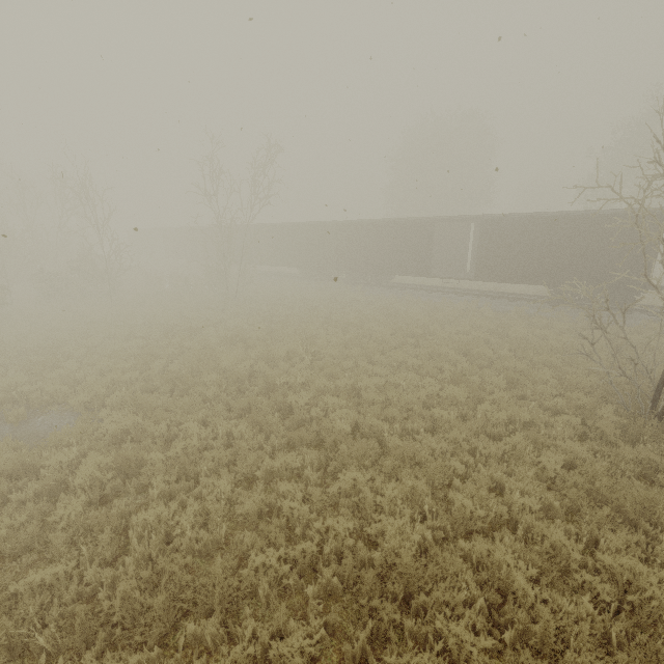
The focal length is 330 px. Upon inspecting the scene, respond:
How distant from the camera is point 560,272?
17.7 metres

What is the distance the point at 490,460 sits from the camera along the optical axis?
6.76 meters

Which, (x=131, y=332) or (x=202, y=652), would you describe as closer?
(x=202, y=652)

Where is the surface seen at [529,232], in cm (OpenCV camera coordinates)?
(1077, -540, 1809)

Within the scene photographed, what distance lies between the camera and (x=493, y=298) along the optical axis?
67.7 feet

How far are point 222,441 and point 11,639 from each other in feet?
13.2

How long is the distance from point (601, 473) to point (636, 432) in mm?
2370

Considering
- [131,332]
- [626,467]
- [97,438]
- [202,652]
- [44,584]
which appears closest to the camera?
[202,652]

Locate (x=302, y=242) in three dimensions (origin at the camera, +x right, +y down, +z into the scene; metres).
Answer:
(-2.53, -7.68, 28.41)

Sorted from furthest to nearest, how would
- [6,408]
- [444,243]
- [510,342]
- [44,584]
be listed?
[444,243]
[510,342]
[6,408]
[44,584]

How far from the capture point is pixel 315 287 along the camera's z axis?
2747cm

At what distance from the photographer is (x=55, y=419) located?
8961 millimetres

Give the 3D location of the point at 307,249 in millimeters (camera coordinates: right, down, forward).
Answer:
(-2073, -7014, 28234)

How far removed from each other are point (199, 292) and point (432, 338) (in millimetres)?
17886

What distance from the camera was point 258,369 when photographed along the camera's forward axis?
11281mm

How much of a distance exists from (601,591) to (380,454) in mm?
3902

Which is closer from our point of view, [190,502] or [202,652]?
[202,652]

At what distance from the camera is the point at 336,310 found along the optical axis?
18891 millimetres

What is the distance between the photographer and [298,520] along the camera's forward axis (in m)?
5.48

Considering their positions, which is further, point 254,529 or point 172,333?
point 172,333

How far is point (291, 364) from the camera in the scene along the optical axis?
1170cm
